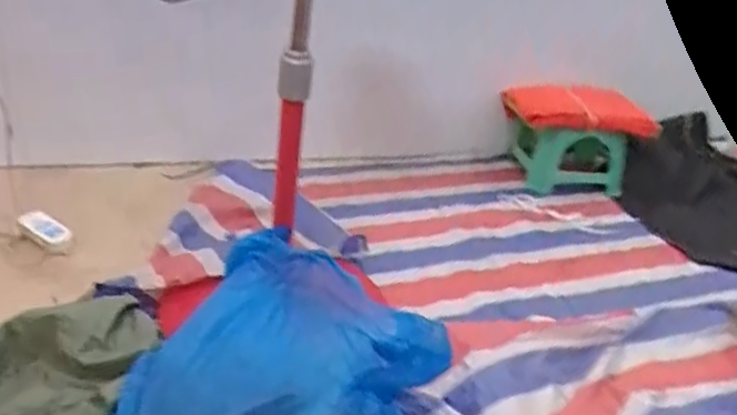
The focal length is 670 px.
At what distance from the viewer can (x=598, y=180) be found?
72.61 inches

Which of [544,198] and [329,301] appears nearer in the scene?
[329,301]

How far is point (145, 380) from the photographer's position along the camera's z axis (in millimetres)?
872

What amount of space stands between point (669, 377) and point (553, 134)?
2.532 feet

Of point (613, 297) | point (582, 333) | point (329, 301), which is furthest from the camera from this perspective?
point (613, 297)

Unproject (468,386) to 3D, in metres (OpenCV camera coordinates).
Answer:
(0.161, 0.287, 1.079)

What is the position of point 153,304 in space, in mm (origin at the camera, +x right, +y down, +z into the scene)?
(-410, 186, 1289)

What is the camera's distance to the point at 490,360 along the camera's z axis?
1.103 metres

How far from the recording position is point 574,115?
1.791 meters

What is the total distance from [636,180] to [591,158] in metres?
0.154

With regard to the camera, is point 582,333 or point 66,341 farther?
point 582,333

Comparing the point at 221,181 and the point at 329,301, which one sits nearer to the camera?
the point at 329,301

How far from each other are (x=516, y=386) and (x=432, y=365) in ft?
0.722

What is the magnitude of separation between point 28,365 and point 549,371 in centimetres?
82.5

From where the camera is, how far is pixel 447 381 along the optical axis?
1092 mm

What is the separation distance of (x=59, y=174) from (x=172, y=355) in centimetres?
133.4

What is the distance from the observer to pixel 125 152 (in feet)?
6.030

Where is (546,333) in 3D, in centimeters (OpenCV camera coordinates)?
(31.2, 22.1, 118.1)

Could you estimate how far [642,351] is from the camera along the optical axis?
1200 millimetres

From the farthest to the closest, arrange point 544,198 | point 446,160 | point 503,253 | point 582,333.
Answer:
1. point 446,160
2. point 544,198
3. point 503,253
4. point 582,333

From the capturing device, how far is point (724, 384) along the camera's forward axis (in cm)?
117.3

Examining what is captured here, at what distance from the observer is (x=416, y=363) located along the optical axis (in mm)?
931

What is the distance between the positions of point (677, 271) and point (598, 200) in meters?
0.333
